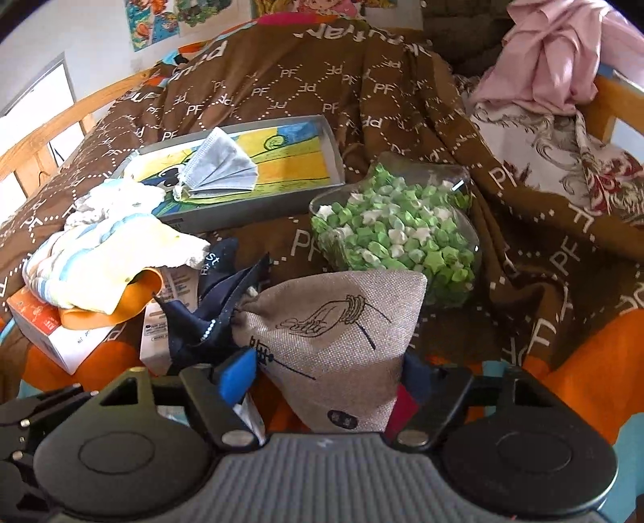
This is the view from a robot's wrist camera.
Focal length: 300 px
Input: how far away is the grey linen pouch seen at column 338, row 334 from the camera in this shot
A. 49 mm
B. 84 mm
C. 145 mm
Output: C
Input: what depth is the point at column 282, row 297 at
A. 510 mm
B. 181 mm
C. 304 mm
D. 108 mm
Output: B
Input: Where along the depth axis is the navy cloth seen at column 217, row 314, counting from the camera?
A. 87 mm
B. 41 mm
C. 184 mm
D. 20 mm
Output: C
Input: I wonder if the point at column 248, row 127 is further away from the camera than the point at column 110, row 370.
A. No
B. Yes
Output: B
